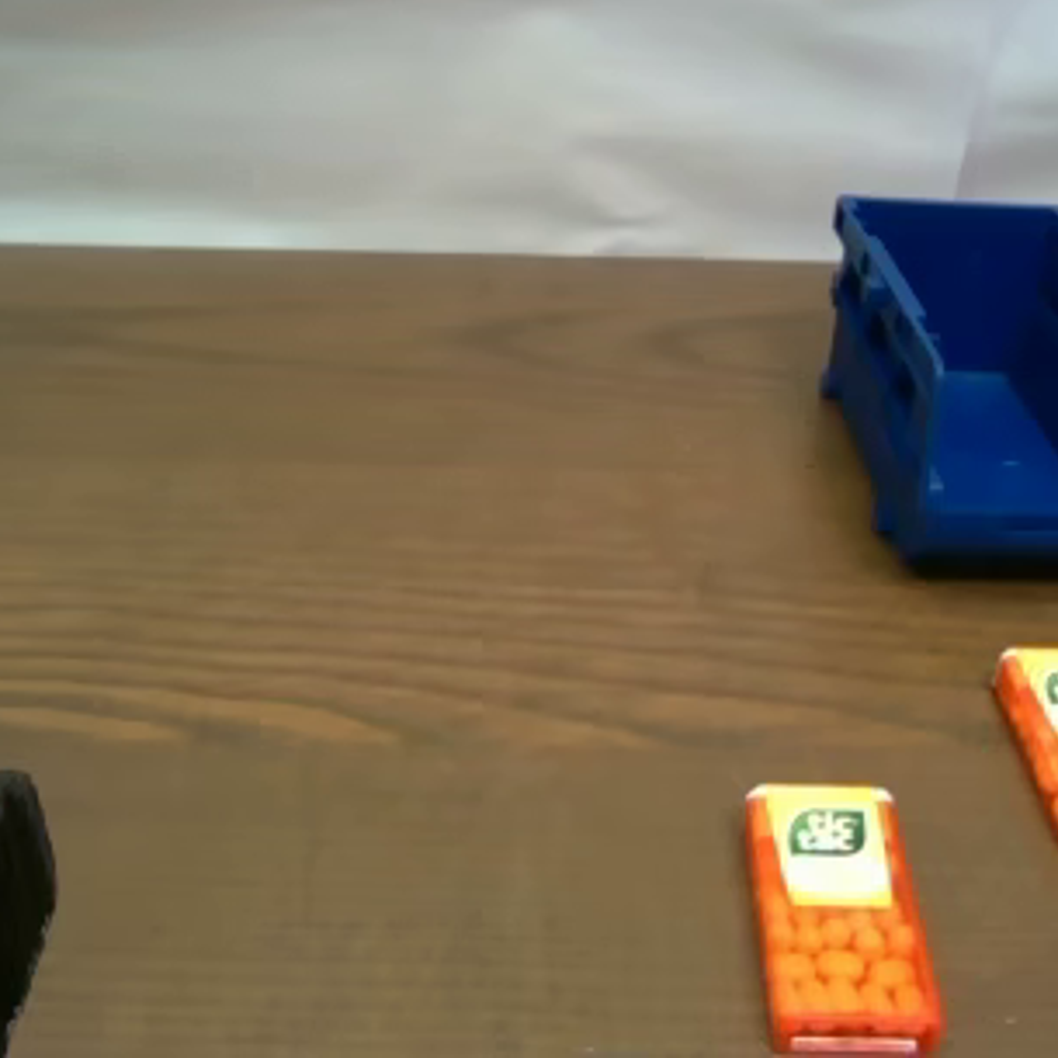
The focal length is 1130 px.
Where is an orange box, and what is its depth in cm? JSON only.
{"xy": [851, 986], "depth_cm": 25.2}
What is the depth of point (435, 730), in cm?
32.8
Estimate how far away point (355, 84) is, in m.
0.569
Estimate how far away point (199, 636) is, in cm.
35.7
